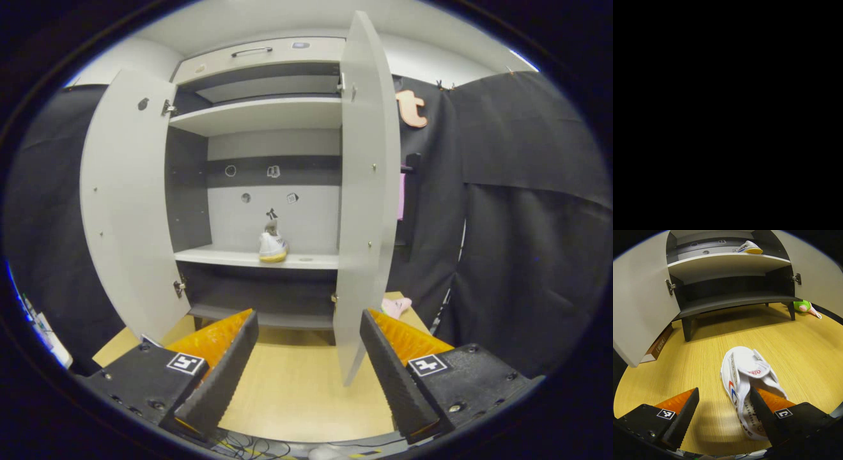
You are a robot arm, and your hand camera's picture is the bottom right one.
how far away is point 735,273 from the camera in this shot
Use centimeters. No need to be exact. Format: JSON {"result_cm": 39}
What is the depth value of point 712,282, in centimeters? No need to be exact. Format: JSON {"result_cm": 41}
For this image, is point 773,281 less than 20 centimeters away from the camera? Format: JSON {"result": false}
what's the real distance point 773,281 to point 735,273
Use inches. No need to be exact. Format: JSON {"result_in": 8}
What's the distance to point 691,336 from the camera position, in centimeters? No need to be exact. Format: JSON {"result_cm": 38}
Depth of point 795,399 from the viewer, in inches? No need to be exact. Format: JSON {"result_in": 5}
